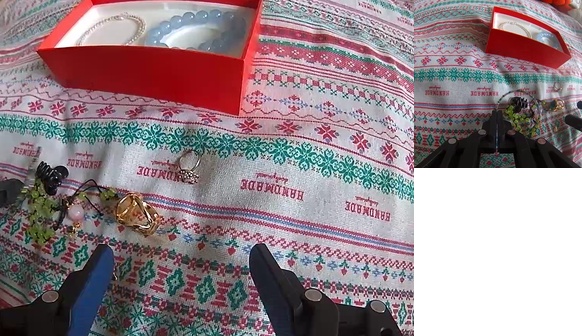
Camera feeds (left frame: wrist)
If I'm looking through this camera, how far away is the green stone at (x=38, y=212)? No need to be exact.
149 mm
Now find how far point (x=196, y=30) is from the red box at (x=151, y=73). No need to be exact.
53 mm
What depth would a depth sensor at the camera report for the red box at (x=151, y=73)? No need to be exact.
161 mm
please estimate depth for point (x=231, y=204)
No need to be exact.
148 mm
